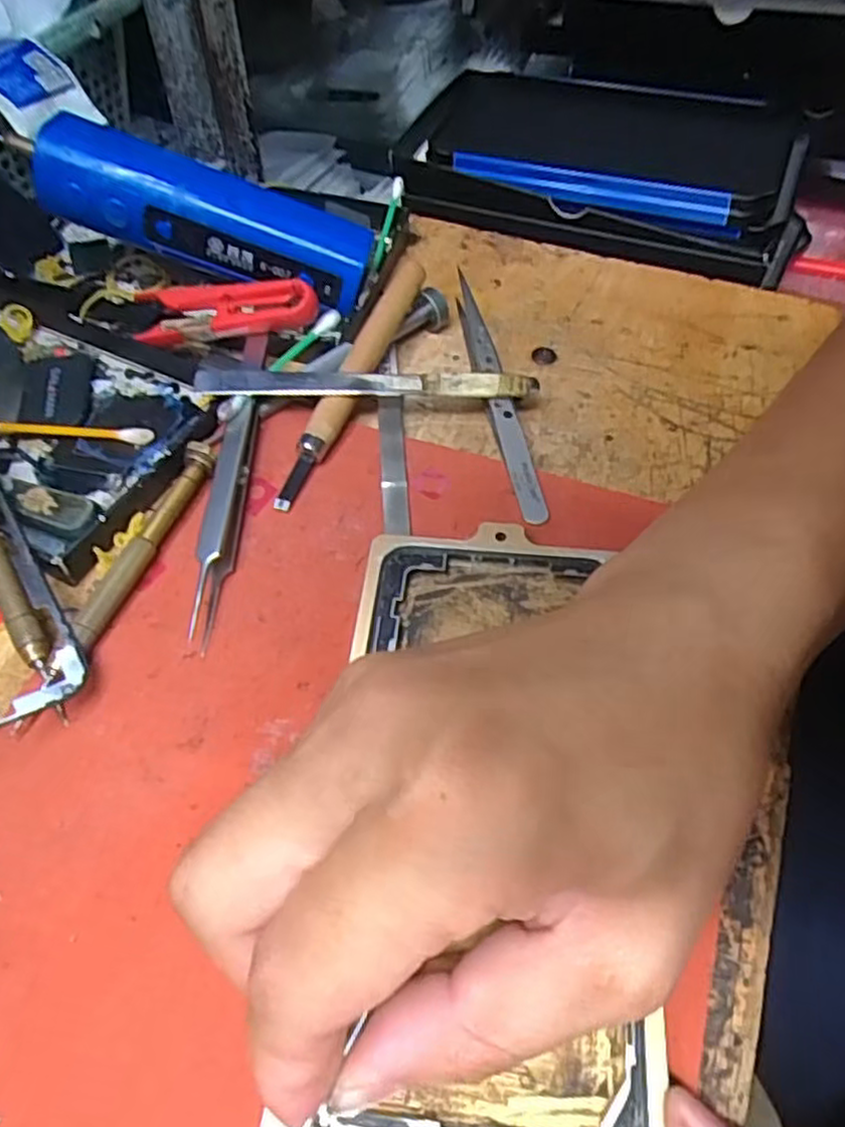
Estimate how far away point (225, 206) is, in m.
0.28
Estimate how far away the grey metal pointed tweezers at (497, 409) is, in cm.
29.0
